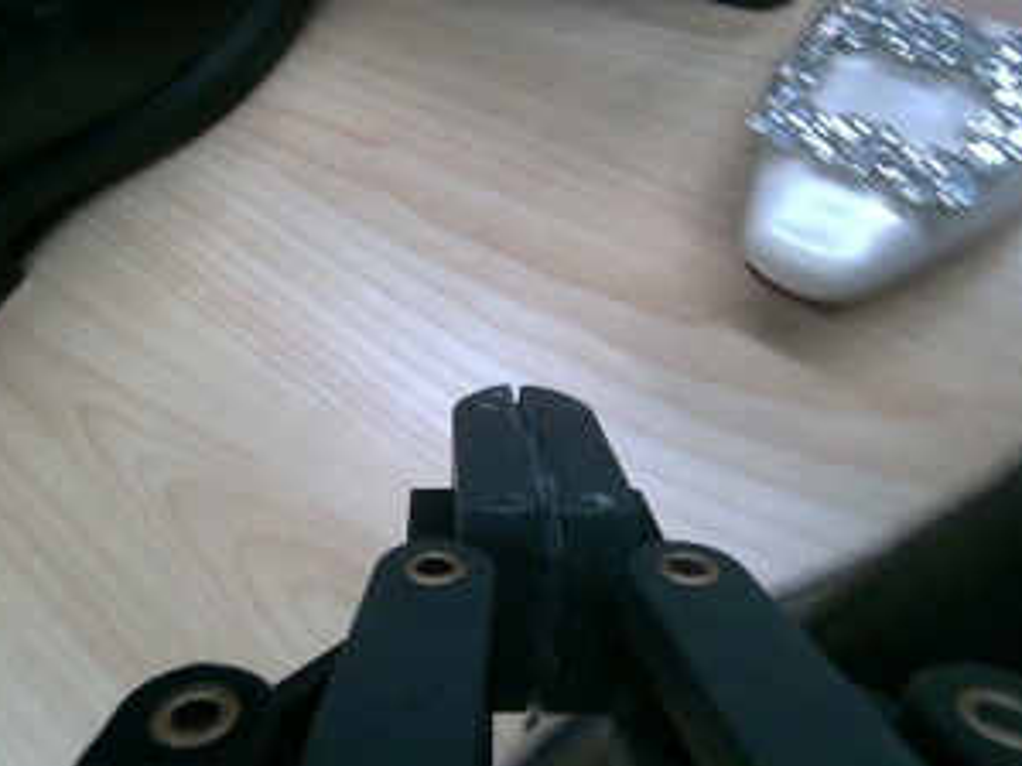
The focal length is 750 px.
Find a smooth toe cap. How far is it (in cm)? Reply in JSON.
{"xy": [832, 241], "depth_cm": 16.9}
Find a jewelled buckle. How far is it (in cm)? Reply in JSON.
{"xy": [938, 42], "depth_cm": 16.7}
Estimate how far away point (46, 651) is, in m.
0.198
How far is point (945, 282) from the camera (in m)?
0.189
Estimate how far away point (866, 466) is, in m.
0.173
